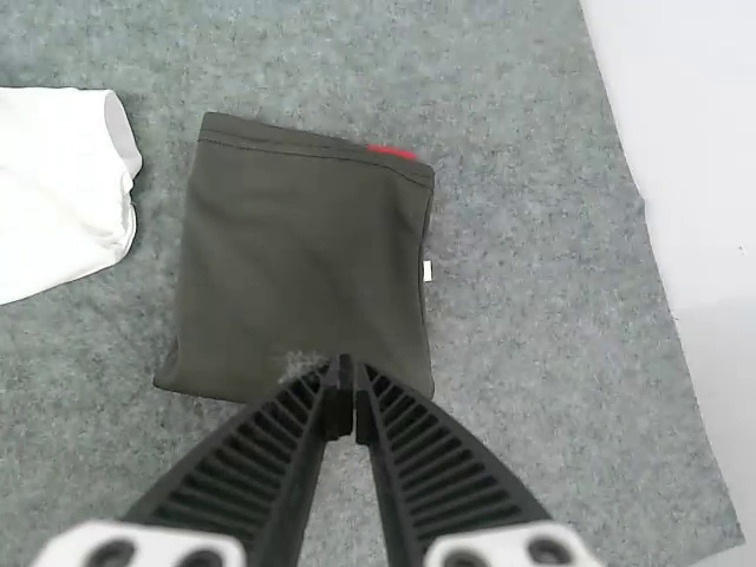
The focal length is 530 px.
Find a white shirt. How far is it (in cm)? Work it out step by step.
Position in the image: (60, 189)
Endpoints: (70, 88), (70, 280)
Apparent span = 280 - 88 = 192 px
True span: about 11.9 cm
Distance = focal length * true span / apparent span = 530 * 11.9 / 192 = 32.8 cm
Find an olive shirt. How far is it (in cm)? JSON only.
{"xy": [307, 272], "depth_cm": 31.2}
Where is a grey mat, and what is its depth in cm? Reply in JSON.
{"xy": [532, 295], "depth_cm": 42.1}
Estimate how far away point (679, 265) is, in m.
0.463
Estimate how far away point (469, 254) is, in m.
0.408
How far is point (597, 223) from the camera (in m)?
0.461
